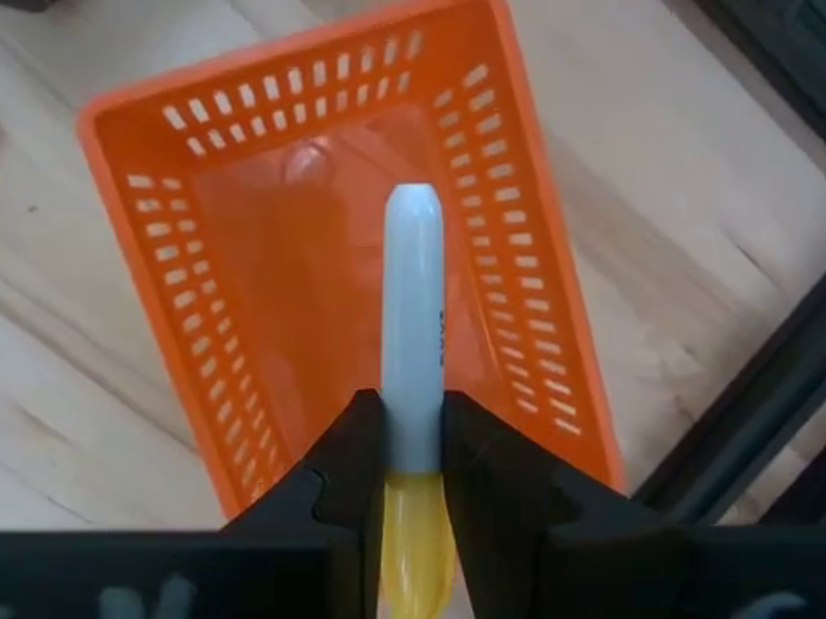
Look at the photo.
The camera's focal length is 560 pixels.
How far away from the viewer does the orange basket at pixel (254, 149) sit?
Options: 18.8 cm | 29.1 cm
18.8 cm

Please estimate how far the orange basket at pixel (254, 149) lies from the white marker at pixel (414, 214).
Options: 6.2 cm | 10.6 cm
10.6 cm

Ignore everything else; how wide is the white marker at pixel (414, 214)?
1.1 cm

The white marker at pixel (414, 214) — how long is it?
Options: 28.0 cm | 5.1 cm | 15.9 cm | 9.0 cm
5.1 cm

